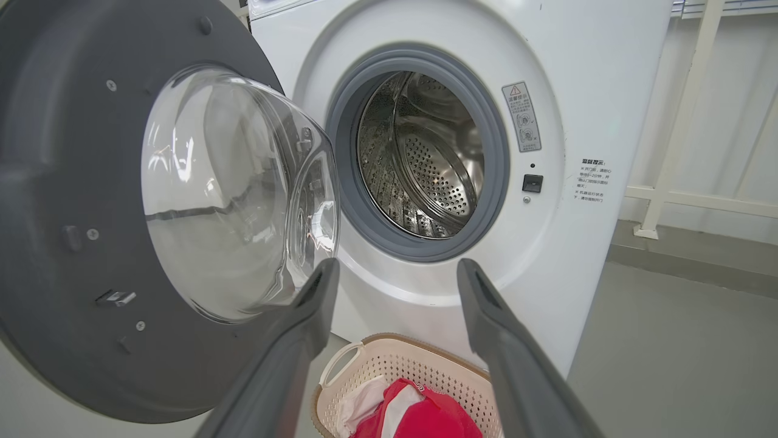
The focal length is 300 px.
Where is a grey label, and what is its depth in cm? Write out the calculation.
Location: (517, 95)
Endpoints: (513, 84), (532, 150)
Apparent span = sqrt((532 - 513)^2 + (150 - 84)^2) = 69 px
Physical span: about 8.1 cm
Depth = focal length * physical span / apparent span = 300 * 8.1 / 69 = 35.2 cm
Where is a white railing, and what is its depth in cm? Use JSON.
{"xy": [660, 195], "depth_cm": 90.4}
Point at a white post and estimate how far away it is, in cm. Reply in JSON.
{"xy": [695, 87], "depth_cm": 76.4}
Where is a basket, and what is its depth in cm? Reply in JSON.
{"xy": [395, 356], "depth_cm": 57.6}
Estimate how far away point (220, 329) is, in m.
0.27
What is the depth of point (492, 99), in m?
0.37
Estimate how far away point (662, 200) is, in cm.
90.3
